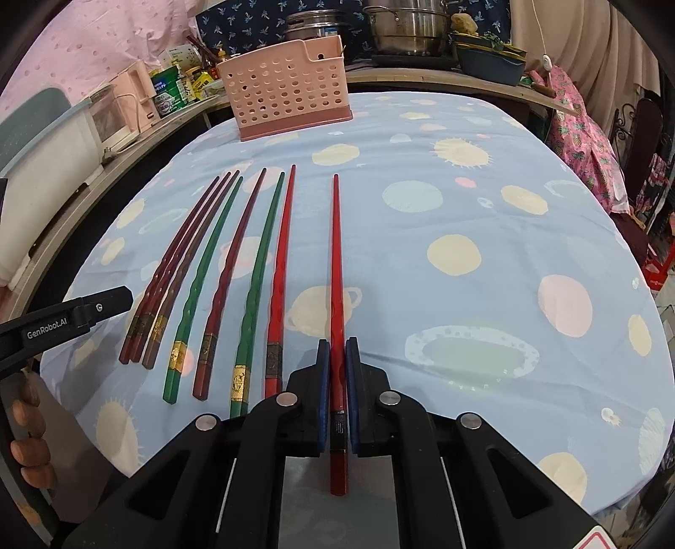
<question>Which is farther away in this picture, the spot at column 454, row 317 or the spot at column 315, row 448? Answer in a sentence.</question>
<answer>Checking the spot at column 454, row 317 against the spot at column 315, row 448, the farther from the camera turns out to be the spot at column 454, row 317.</answer>
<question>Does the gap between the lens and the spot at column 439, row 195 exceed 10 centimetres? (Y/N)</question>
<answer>Y</answer>
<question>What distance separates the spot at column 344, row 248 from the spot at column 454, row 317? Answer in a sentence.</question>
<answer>The estimated distance from the spot at column 454, row 317 to the spot at column 344, row 248 is 8.5 centimetres.</answer>
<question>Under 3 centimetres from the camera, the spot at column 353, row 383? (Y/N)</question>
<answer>N</answer>
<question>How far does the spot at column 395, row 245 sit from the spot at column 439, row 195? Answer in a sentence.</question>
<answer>The real-world distance between the spot at column 439, row 195 and the spot at column 395, row 245 is approximately 7.1 centimetres.</answer>
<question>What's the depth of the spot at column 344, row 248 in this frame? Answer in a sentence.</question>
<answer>From the look of it, the spot at column 344, row 248 is 17.5 centimetres from the camera.</answer>
